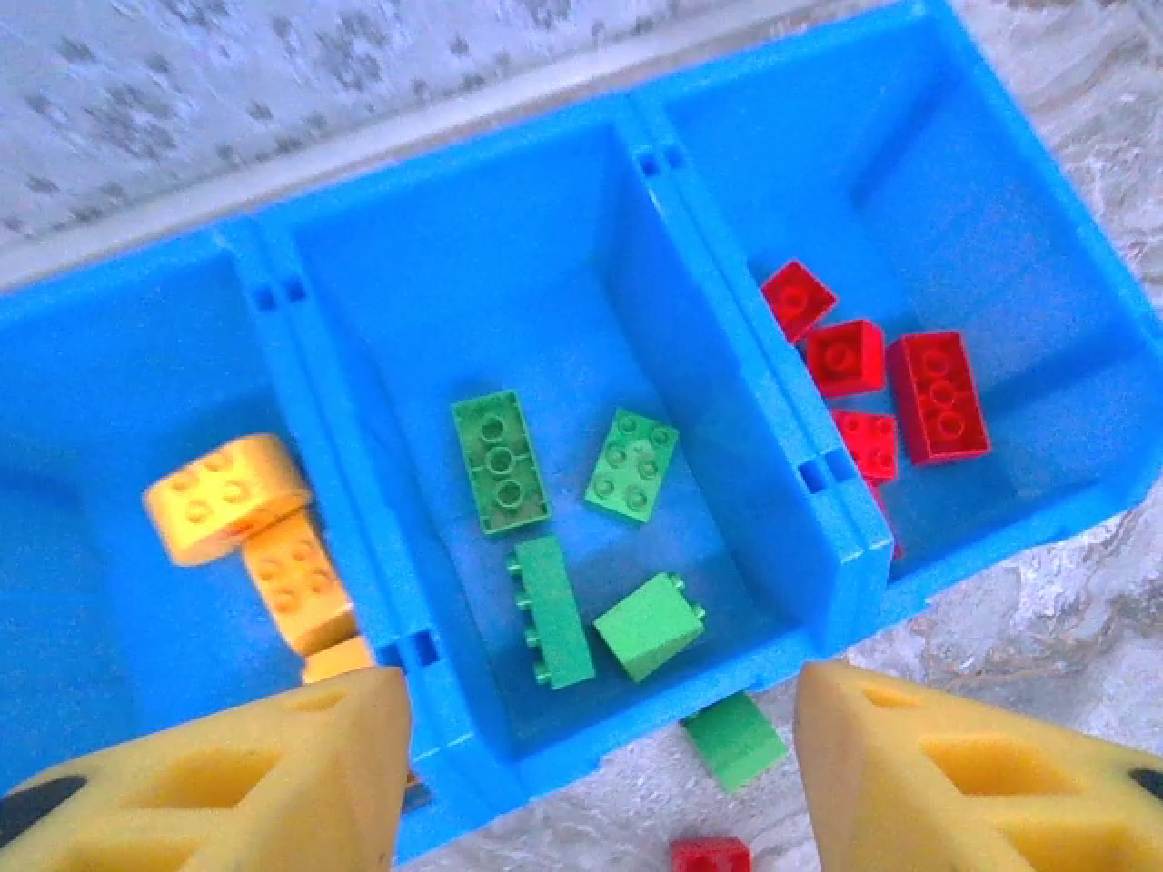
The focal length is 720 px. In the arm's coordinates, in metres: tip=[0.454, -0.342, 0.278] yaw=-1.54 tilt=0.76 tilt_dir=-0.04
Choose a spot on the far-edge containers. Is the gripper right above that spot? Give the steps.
Far-edge containers: at (825, 545)
Spot straight below the gripper: (566, 680)
Gap right in the image: about 0.087 m
Gap up in the image: about 0.044 m
Image right, in the arm's axes = (cos(yaw), sin(yaw)) = (cos(-1.54), sin(-1.54)) = (0.031, -1.000)
Image up, in the arm's axes = (-sin(yaw), cos(yaw)) = (1.000, 0.031)
Move = gap right * image right + gap up * image up = 0.087 * (0.031, -1.000) + 0.044 * (1.000, 0.031) = (0.047, -0.086) m
Goal = tip + move = (0.454, -0.342) + (0.047, -0.086) = (0.501, -0.428) m
Length of the move = sqrt(0.047^2 + (-0.086)^2) = 0.098 m
Lined up (within 0.02 m)? 0.098 >= 0.02, so no
